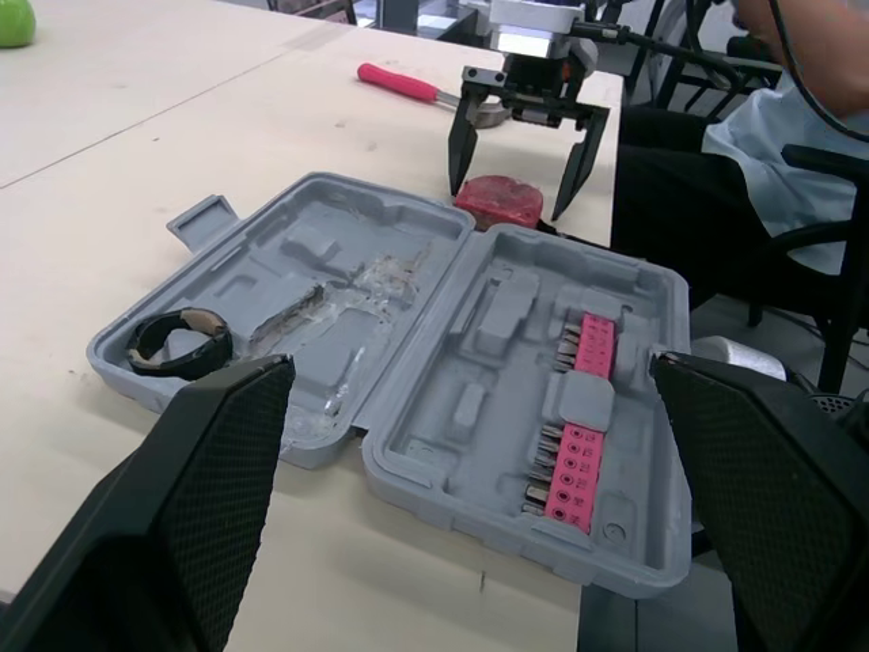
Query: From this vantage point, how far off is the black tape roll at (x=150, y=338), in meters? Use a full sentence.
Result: From the lens, the black tape roll at (x=150, y=338) is about 0.242 m away.
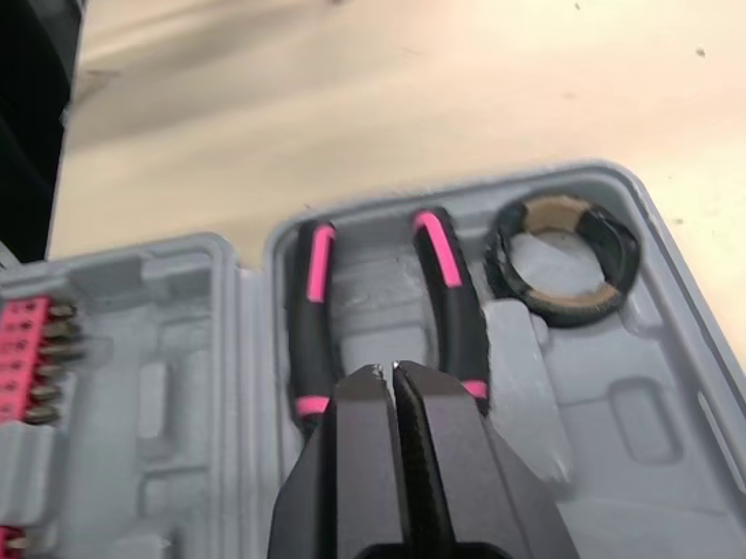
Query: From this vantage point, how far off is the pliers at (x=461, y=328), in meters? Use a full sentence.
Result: From the lens, the pliers at (x=461, y=328) is about 0.151 m away.
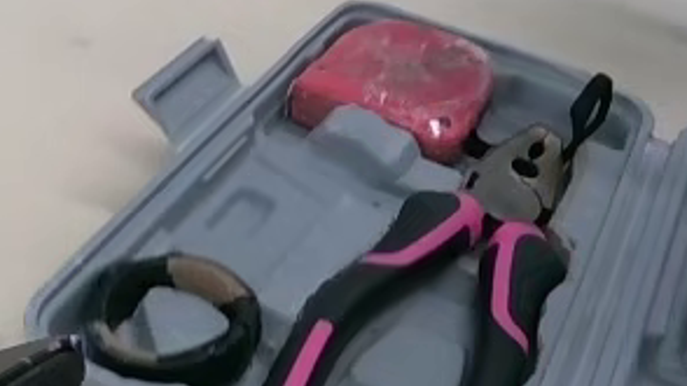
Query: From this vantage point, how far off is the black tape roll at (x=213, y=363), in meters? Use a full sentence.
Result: From the lens, the black tape roll at (x=213, y=363) is about 0.221 m away.
